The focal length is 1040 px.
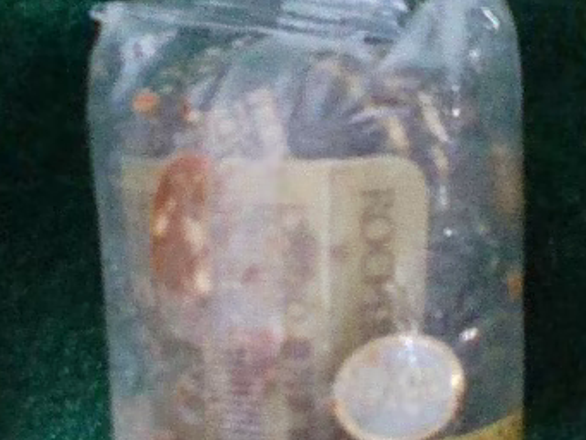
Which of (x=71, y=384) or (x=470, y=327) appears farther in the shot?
(x=71, y=384)

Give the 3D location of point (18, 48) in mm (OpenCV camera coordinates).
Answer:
(-35, -21, 132)

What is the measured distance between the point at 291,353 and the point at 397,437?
13mm

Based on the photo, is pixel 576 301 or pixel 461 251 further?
pixel 576 301

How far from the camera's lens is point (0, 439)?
13.9 centimetres

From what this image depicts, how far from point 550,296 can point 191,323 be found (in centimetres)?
4.8

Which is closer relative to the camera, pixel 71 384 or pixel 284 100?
pixel 284 100

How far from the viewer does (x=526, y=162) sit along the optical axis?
0.416 feet

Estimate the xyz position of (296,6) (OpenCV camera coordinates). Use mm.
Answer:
(0, -22, 110)

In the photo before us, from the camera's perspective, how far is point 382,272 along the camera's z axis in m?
0.099

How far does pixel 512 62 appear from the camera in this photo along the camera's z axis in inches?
4.23

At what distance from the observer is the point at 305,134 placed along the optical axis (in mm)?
99

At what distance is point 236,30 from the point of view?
11.0cm

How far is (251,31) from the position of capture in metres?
0.108

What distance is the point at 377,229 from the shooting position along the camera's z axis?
0.325ft

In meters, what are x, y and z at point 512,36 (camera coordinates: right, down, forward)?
(0.022, -0.019, 0.109)

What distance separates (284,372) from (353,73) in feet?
0.097

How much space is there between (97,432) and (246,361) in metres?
0.044

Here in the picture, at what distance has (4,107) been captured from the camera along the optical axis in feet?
0.436

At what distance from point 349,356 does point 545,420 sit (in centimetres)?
4.2
